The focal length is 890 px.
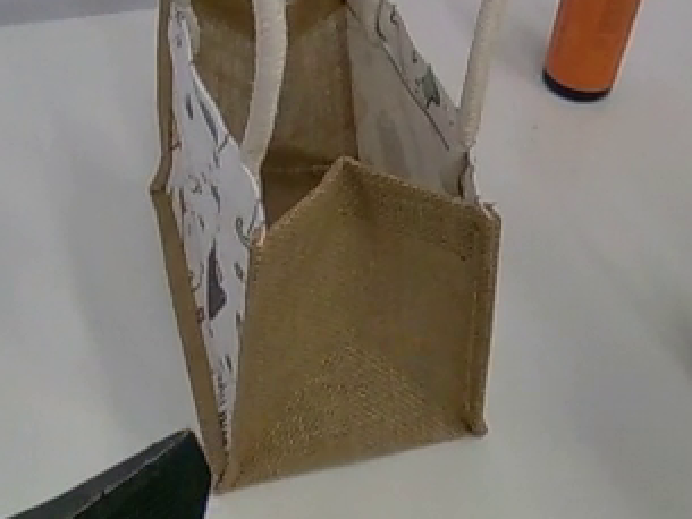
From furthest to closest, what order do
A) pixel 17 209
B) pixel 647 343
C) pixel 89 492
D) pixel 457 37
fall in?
pixel 457 37 → pixel 17 209 → pixel 647 343 → pixel 89 492

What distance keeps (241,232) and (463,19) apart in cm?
43.6

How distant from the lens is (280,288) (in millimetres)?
364

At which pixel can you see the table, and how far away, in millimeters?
(627, 316), 511 millimeters

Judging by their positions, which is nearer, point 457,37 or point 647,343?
point 647,343

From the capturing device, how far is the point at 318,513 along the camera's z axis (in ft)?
1.357

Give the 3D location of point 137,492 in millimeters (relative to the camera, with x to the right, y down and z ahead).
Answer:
(-28, 32, 122)

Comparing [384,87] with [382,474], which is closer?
[382,474]

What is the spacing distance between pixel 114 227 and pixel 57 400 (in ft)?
0.403

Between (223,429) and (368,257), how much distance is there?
110 mm

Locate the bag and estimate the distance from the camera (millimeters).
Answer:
[364, 338], 421 millimeters

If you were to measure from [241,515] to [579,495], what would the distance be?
0.540 feet

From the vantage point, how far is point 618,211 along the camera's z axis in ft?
1.894

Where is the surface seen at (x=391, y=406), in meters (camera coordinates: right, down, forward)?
(0.023, 0.072, 0.433)

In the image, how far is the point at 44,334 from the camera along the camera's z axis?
48.3 cm

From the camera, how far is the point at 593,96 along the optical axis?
662 mm

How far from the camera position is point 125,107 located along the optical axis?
621 millimetres

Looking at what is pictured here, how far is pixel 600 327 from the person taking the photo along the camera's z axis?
0.504 m

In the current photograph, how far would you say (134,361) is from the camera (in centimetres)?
47.2
